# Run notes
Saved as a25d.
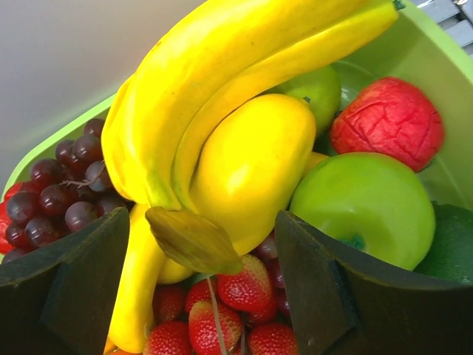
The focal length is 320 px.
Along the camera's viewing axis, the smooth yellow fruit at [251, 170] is 18.3 cm out.
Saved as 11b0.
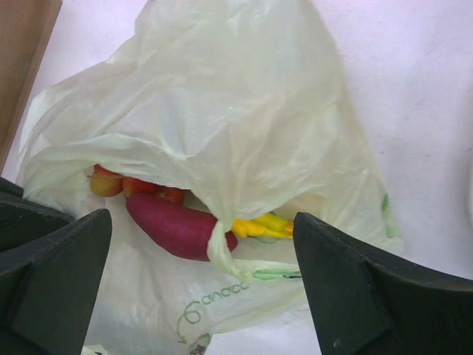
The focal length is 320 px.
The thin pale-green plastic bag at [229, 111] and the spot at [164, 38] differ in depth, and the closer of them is the thin pale-green plastic bag at [229, 111].
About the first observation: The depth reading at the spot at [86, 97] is 23.0 cm.
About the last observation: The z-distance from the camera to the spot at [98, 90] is 25.8 cm.
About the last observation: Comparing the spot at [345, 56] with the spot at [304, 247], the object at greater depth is the spot at [345, 56].
